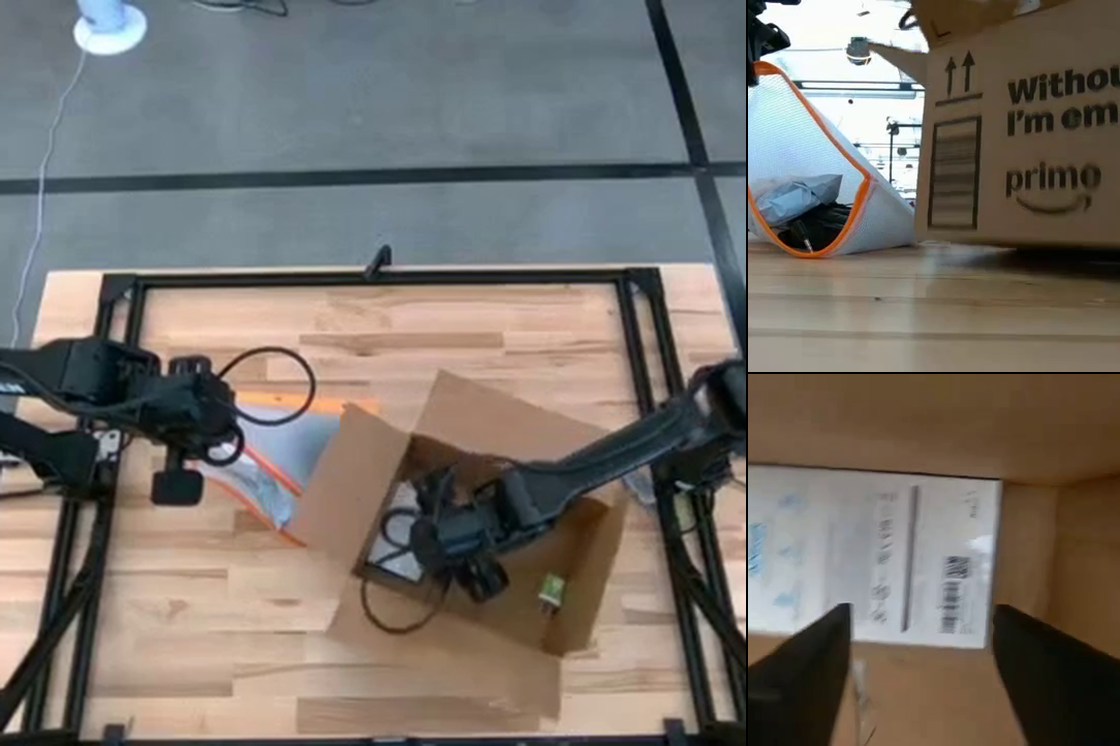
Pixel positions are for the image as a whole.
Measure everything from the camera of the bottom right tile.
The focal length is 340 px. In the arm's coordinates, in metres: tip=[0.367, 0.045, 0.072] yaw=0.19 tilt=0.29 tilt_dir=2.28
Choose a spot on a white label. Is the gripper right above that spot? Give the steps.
White label: pixel (857, 560)
Where the gripper would land: (931, 580)
Gap right in the image ≈ -0.040 m
Gap up in the image ≈ 0.011 m
Image right, in the arm's axes = (cos(yaw), sin(yaw)) = (cos(0.19), sin(0.19)) = (0.982, 0.189)
Image up, in the arm's axes = (-sin(yaw), cos(yaw)) = (-0.189, 0.982)
Move = gap right × image right + gap up × image up = -0.040 × (0.982, 0.189) + 0.011 × (-0.189, 0.982) = (-0.041, 0.003) m
Target = tip + move = (0.367, 0.045) + (-0.041, 0.003) = (0.326, 0.048) m
Length of the move = √((-0.041)² + 0.003²) = 0.041 m
Lined up (within 0.02 m)? 0.041 ≥ 0.02, so no
